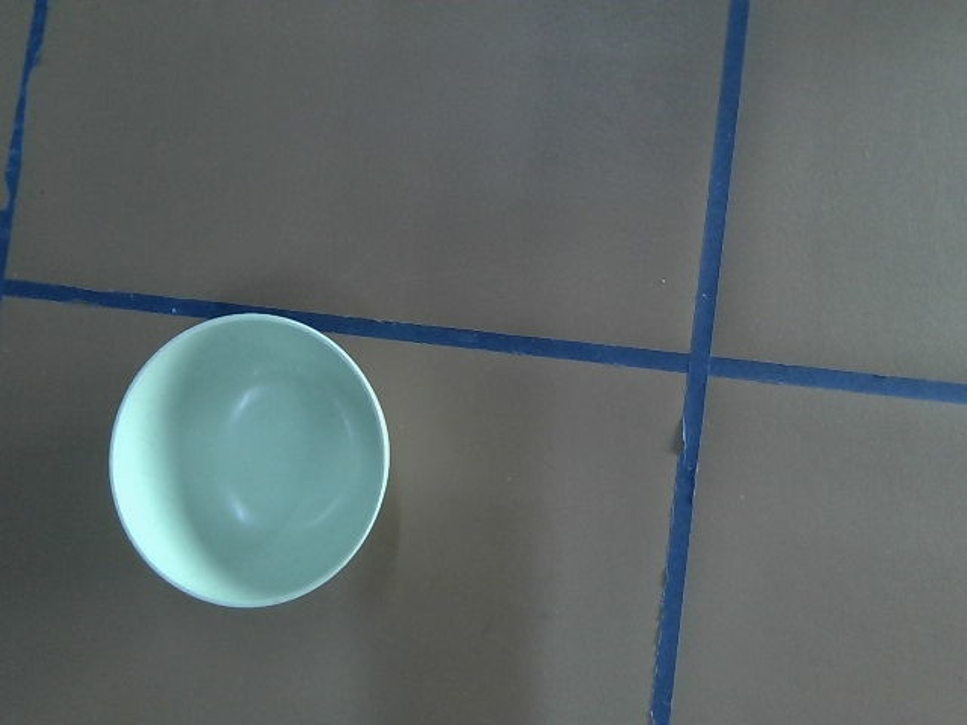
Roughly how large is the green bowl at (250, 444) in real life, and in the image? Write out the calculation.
Physical size ≈ 13.6 cm
Edge pixels: (249, 314), (249, 606)
Size in the image = 606 - 314 = 292 px
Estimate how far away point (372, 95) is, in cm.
38.8
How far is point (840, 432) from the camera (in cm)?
35.2
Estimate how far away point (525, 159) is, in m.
0.376
